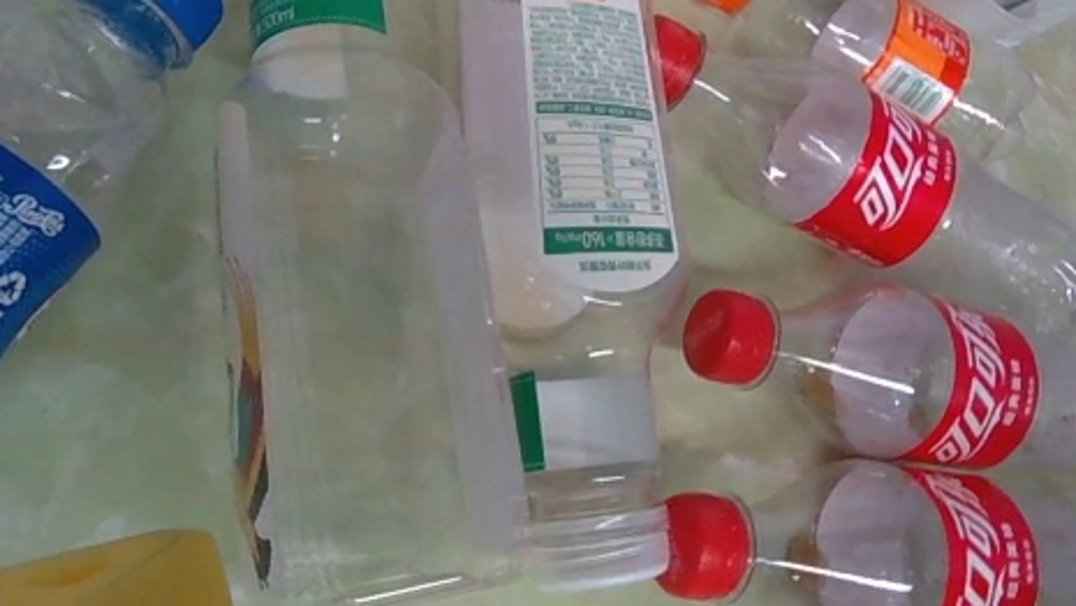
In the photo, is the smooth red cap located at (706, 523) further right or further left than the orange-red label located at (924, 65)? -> left
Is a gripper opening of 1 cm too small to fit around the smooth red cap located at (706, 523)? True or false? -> true
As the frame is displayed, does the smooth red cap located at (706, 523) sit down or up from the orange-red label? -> down
